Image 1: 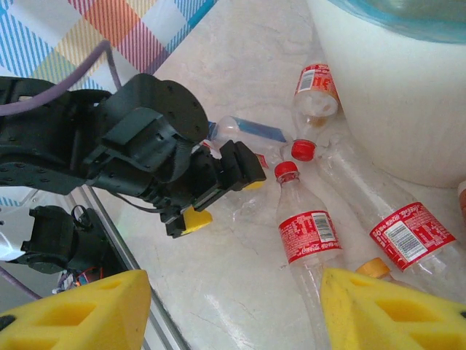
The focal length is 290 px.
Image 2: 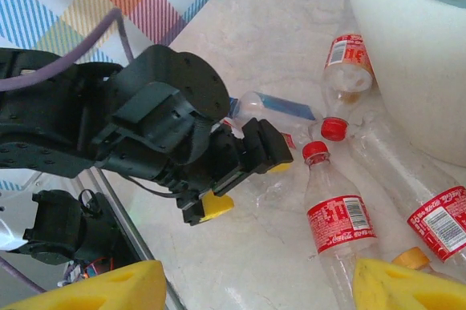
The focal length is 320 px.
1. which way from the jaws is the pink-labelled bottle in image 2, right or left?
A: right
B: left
A
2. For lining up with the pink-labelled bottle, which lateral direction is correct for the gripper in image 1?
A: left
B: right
B
